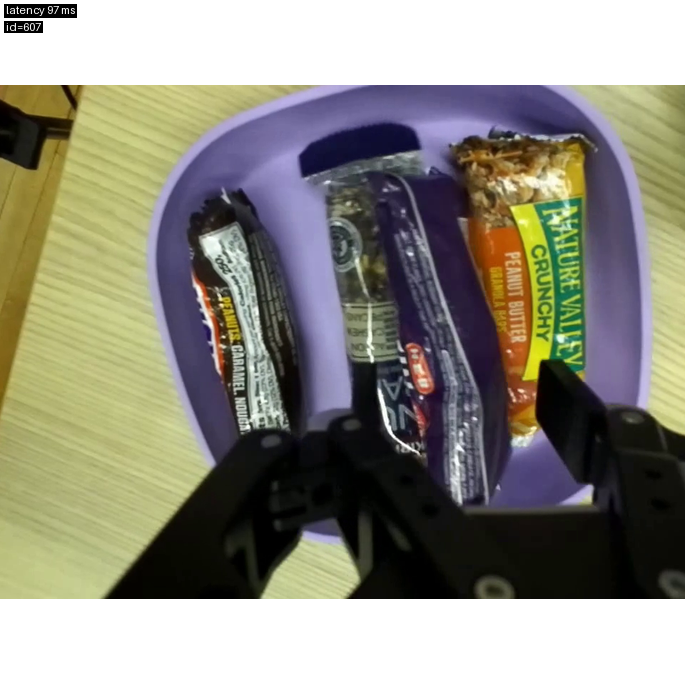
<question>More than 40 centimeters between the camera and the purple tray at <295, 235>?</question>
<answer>No</answer>
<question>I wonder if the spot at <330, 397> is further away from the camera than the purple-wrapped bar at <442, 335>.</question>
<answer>Yes</answer>
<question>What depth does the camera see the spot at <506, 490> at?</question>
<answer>I'd estimate 23.1 centimeters.</answer>
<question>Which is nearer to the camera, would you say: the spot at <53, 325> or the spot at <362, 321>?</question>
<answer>Pretty sure it's the spot at <362, 321>.</answer>
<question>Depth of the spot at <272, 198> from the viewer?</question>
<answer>Maybe 21.7 centimeters.</answer>
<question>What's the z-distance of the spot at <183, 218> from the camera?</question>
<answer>Looks like 20.6 centimeters.</answer>
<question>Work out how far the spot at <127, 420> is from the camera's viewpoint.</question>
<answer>Depth: 26.2 centimeters.</answer>
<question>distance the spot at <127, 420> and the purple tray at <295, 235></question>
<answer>About 12.7 centimeters, straight-line.</answer>
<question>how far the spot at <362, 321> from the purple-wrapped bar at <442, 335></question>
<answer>It's about 3.5 centimeters.</answer>
